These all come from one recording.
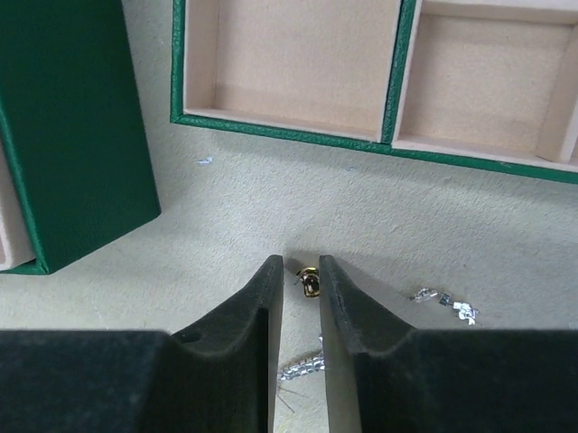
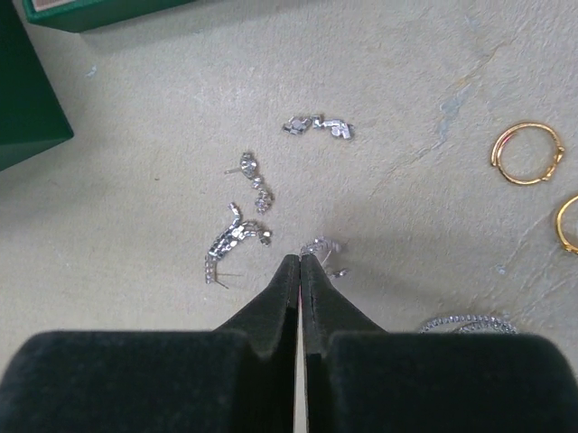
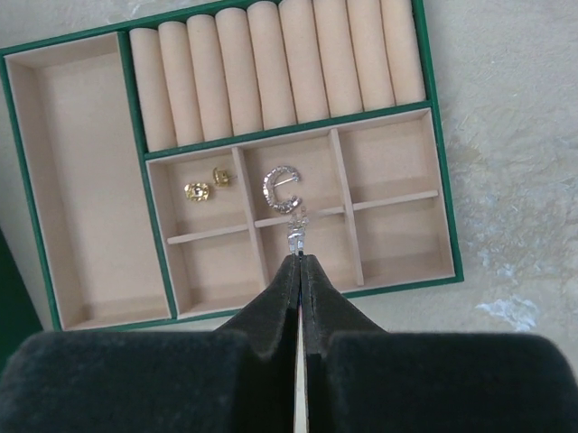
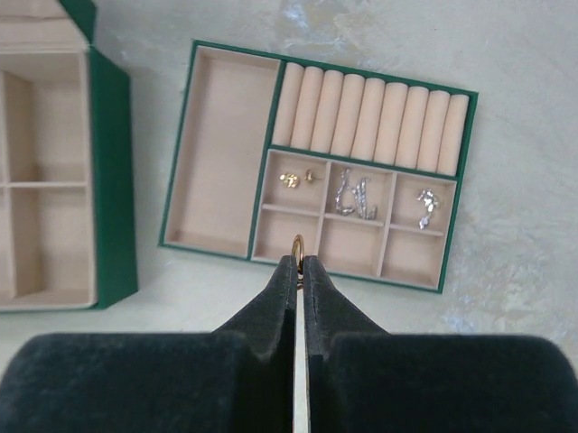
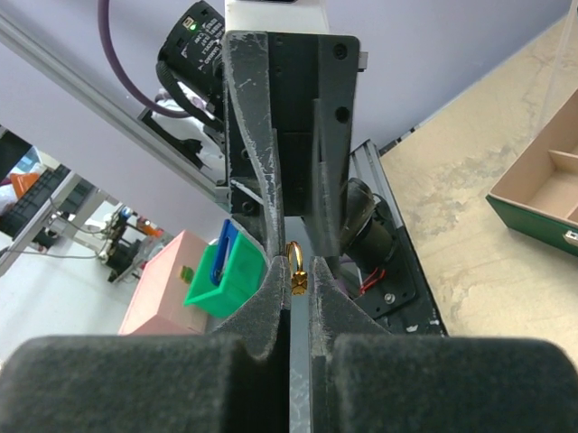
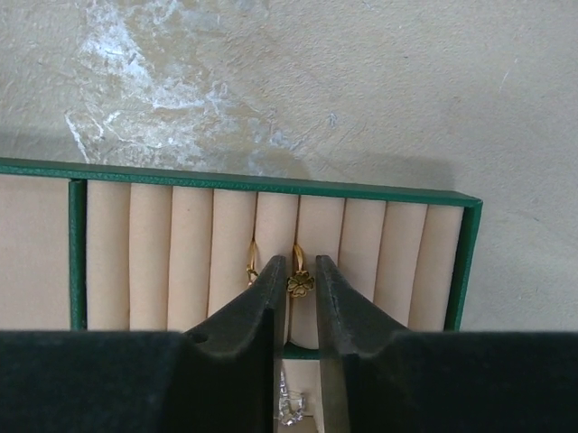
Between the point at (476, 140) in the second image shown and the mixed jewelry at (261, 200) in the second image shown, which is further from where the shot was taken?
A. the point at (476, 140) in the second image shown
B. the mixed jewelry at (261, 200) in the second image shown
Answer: B.
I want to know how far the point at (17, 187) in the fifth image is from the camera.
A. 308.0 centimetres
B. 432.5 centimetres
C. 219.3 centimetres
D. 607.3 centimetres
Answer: C.
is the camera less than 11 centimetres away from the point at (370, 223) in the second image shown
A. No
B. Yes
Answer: A.
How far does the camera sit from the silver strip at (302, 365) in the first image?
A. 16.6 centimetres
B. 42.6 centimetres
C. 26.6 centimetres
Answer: A.
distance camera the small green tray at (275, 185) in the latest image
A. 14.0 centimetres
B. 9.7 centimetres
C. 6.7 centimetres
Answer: A.
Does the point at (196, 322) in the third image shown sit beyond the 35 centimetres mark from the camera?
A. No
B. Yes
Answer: A.
